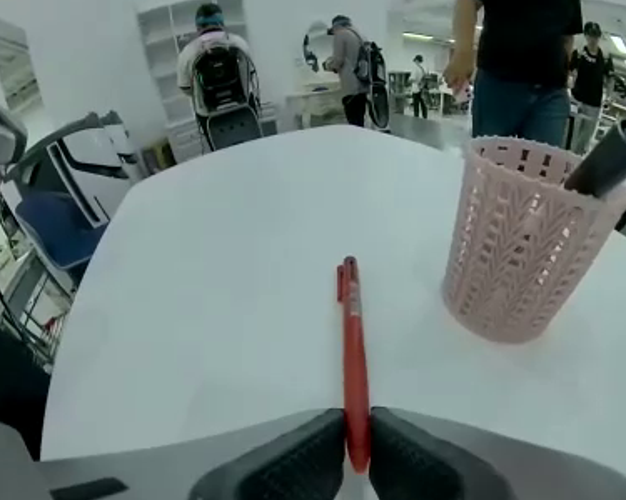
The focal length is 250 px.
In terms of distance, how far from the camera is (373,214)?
28.3cm

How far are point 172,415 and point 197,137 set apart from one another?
253.7cm

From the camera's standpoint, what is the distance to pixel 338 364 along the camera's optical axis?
14.5 cm

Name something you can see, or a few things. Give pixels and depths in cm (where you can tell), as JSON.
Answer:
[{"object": "pink lattice pen holder", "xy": [521, 262], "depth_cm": 9.9}, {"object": "red marker", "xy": [351, 354]}]

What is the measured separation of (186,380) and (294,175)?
344 mm

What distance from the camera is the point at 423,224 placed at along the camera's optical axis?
0.252 metres

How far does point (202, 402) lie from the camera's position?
0.460 feet

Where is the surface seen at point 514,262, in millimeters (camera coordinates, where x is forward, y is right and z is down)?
(102, 101, 4)

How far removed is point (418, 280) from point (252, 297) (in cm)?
13.6

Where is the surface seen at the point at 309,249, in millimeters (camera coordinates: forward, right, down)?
(247, -3, -1)

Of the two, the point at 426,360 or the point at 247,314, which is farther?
the point at 247,314

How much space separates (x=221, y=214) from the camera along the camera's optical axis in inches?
13.73

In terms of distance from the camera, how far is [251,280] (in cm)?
22.5

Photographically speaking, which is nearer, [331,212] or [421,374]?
[421,374]

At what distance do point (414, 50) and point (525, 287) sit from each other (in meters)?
5.225

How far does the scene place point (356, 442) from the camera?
0.296 feet

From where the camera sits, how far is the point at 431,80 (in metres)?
3.963

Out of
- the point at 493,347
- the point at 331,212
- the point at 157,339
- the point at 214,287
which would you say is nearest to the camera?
the point at 493,347
